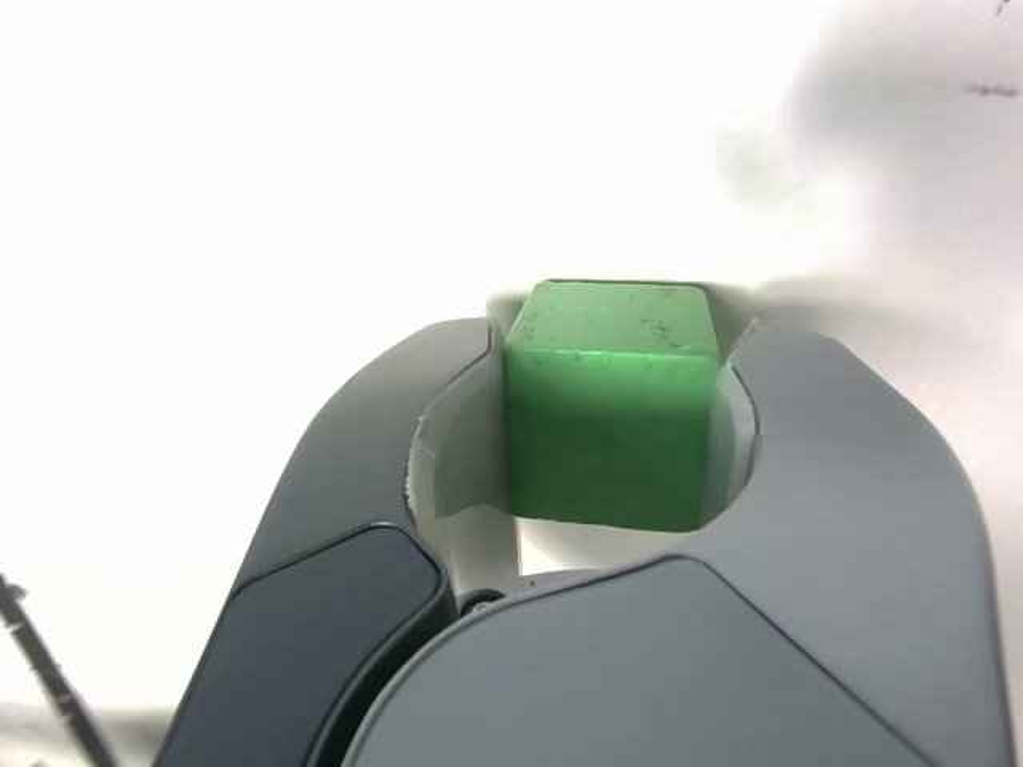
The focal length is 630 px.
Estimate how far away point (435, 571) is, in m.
0.070
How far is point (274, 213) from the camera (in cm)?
16.4
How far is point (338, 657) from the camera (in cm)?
6.2
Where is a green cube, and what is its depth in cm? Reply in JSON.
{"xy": [609, 363], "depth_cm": 11.0}
